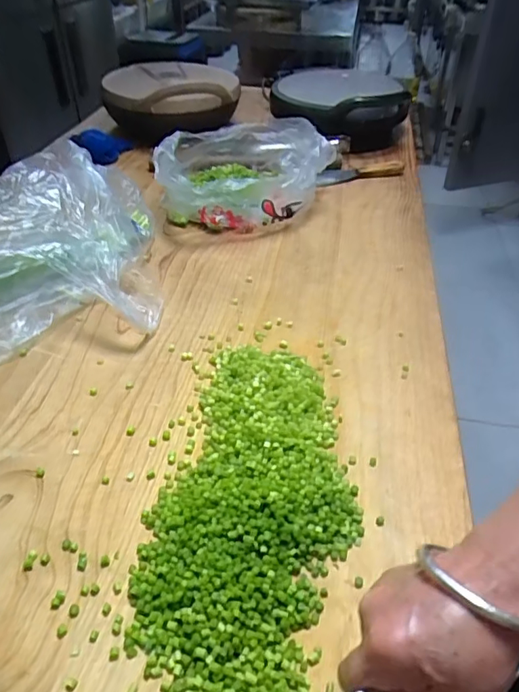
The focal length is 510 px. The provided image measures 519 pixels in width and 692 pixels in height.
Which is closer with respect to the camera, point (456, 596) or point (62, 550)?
point (456, 596)

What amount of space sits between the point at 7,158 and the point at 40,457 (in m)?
1.917

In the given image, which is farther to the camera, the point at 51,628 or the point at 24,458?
the point at 24,458

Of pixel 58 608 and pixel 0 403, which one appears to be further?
pixel 0 403

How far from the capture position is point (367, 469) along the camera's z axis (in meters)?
0.494

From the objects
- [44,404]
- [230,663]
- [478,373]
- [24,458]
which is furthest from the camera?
[478,373]

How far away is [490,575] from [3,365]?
548 mm

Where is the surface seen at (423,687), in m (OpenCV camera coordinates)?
(0.077, 0.160, 0.240)

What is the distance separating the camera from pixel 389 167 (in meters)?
1.052

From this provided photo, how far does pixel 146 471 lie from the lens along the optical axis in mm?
492

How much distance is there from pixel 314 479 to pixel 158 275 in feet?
1.346

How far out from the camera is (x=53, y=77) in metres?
2.191

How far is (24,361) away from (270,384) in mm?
295

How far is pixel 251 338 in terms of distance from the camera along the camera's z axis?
0.644m

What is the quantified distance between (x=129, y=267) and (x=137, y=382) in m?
0.201

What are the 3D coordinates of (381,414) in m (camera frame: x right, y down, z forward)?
(0.131, 0.073, 0.550)

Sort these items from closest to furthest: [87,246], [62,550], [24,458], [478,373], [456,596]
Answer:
[456,596]
[62,550]
[24,458]
[87,246]
[478,373]

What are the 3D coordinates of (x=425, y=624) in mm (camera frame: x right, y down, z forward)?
(78, 131, 241)

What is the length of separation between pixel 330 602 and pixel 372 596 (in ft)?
0.485

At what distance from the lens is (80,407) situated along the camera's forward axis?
0.552 m

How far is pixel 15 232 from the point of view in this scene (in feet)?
2.025

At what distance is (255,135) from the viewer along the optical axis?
0.965 meters

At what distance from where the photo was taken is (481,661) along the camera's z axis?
0.233 m
